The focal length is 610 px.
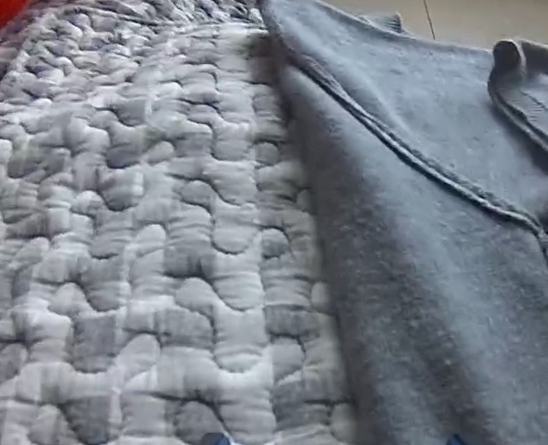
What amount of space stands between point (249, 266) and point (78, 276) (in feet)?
0.206

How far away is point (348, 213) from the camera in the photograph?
0.748 ft

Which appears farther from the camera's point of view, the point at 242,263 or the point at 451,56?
the point at 451,56

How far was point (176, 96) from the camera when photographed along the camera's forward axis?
11.38 inches

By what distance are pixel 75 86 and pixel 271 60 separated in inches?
4.33

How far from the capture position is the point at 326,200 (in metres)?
0.238

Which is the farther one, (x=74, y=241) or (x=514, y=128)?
(x=514, y=128)

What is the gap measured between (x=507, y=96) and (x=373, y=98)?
77 millimetres

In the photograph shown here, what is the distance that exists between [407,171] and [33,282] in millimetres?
154

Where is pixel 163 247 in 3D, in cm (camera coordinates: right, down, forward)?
(-4.1, 0.9, 22.4)

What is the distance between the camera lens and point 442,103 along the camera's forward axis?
0.973 feet

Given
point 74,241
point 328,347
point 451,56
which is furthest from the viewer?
point 451,56

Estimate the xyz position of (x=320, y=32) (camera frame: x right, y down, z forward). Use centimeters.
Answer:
(2.4, -10.6, 33.0)

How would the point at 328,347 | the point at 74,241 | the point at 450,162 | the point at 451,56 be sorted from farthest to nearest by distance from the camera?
the point at 451,56, the point at 450,162, the point at 74,241, the point at 328,347

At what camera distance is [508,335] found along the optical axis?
192 millimetres

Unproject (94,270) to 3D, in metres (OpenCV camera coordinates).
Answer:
(-0.065, 0.016, 0.215)

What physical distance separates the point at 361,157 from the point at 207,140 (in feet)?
0.222

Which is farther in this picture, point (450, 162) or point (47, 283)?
point (450, 162)

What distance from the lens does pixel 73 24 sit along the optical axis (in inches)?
14.92

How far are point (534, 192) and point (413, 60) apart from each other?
124 mm

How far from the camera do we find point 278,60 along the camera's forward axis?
1.022ft

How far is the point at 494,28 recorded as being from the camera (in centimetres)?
137.5

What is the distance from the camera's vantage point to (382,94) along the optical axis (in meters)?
0.296
